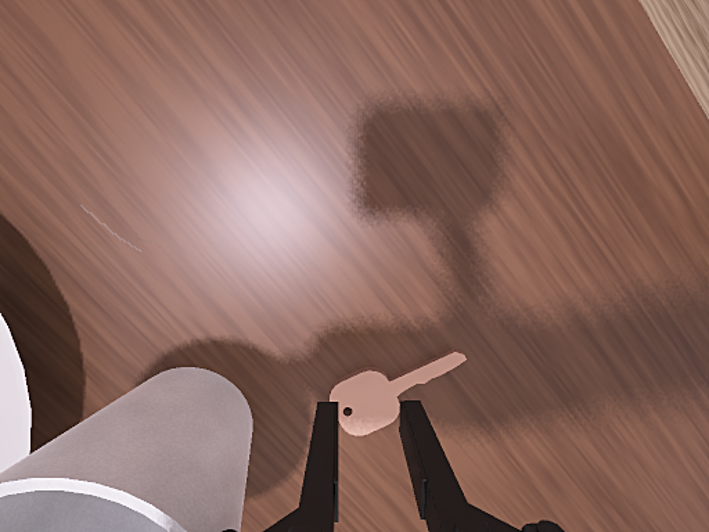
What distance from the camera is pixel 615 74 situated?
0.144m

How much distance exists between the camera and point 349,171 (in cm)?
14.7

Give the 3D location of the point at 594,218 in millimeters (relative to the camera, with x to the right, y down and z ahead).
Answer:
(94, -19, 154)

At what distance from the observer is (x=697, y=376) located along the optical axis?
16.8 centimetres

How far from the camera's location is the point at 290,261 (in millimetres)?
153

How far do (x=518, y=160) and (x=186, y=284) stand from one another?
136mm

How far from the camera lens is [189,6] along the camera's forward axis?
13.5 centimetres

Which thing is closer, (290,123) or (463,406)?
(290,123)

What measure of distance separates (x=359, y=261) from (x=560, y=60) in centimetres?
10.4

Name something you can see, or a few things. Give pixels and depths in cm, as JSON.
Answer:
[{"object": "key", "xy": [382, 392], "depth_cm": 16.0}, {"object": "cup", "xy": [140, 463], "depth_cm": 9.4}]

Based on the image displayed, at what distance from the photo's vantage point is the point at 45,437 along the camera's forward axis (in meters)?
0.163

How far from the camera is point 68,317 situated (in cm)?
15.4

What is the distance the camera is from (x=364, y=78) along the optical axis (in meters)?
0.141

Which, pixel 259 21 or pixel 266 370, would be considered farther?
pixel 266 370

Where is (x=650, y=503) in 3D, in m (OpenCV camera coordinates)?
(0.135, 0.109, 0.179)

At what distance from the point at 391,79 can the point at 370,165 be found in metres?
0.031

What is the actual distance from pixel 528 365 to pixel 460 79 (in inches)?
4.59
